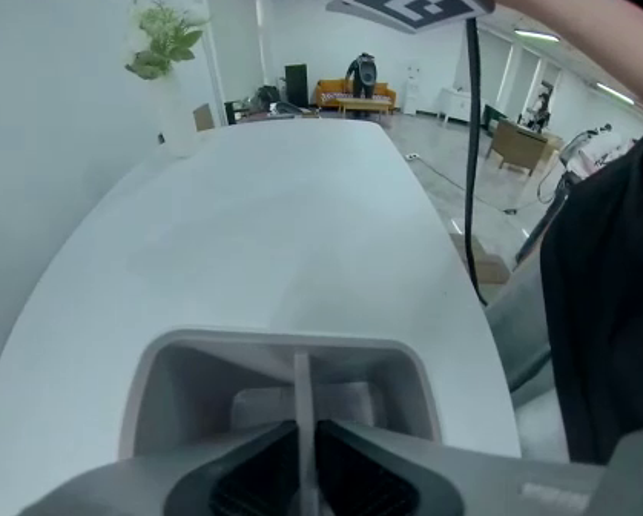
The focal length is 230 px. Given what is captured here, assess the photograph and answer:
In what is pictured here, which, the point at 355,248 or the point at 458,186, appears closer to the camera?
the point at 355,248

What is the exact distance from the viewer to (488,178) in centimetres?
264.0

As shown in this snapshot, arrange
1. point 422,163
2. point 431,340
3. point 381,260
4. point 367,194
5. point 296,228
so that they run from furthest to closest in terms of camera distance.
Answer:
point 422,163 > point 367,194 > point 296,228 > point 381,260 > point 431,340

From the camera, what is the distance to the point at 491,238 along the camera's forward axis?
5.596 feet

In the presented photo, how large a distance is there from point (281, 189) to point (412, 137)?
12.765 ft

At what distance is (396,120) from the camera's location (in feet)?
13.771

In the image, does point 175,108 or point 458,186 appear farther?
point 458,186

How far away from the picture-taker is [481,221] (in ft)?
6.181

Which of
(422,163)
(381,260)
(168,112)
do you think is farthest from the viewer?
(422,163)

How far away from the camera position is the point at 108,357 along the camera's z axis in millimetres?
141

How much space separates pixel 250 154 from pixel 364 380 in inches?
17.43

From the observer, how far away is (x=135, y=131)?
62.4cm

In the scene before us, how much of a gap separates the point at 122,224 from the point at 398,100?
18.378 ft

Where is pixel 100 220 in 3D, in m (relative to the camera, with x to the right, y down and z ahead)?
(-0.376, -0.084, 0.309)

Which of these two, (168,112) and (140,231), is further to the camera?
(168,112)

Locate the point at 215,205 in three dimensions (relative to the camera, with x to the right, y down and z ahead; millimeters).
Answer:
(-142, -76, 300)

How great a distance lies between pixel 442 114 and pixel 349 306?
5.814 meters

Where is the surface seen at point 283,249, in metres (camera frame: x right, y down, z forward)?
(-0.038, -0.009, 0.232)

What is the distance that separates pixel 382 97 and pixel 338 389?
5.440 m

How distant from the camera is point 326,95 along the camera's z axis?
424.9cm

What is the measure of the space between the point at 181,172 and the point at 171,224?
188mm

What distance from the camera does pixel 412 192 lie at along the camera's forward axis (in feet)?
1.052

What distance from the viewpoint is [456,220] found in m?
1.887
